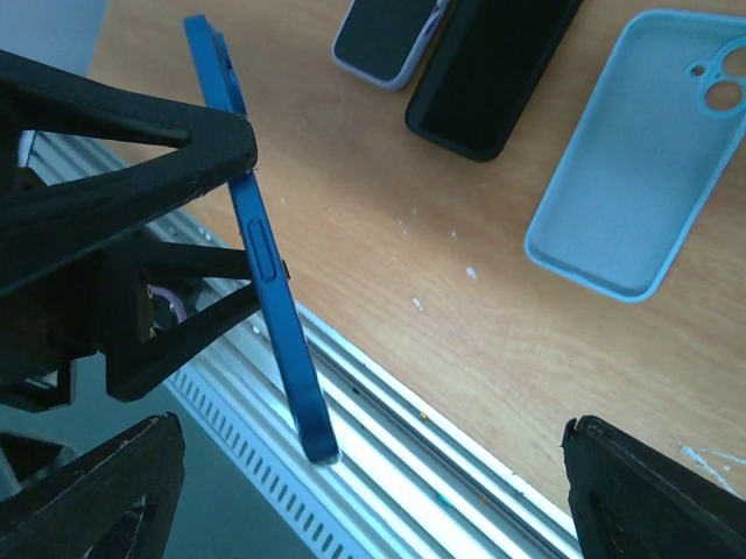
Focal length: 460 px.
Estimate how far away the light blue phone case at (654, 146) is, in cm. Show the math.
True size ≈ 7.8 cm
Edges: (584, 113), (718, 177)
Apparent size = √((718 − 584)² + (177 − 113)²) = 148 px
Distance from the camera = focal length × true size ÷ apparent size = 460 × 7.8 ÷ 148 = 24.2 cm
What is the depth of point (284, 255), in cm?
39.5
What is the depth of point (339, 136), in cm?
36.5
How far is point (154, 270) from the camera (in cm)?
19.3
